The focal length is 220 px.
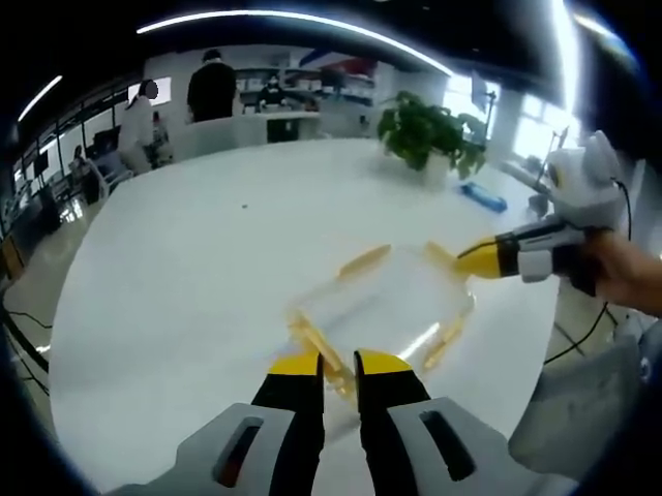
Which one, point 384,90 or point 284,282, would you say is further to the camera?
point 384,90

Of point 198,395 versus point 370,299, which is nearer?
point 198,395

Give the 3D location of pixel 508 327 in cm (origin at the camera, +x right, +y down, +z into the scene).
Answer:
(25.9, 11.6, 24.2)

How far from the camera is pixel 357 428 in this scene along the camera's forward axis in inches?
5.94

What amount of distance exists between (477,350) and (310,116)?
11.492 ft

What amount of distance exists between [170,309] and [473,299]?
0.433 metres

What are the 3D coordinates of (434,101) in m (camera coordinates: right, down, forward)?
(2.420, -3.677, 4.124)

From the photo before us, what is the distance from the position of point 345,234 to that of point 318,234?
49 millimetres

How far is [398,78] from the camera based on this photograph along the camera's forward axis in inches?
167.46

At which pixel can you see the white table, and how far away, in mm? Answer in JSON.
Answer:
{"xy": [186, 258], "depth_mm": 295}

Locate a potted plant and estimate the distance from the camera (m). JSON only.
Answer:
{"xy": [429, 134], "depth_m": 0.531}

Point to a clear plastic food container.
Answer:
(383, 305)

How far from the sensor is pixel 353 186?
563 millimetres

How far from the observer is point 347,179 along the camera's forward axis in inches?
23.67

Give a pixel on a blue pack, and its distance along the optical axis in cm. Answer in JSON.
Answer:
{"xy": [483, 199], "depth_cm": 60.1}

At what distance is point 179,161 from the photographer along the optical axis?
28.15 inches

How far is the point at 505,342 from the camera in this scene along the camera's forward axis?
8.72 inches

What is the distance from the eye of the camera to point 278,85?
312.7cm

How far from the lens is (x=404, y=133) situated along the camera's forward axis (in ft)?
1.916

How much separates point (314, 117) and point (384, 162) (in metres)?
2.766
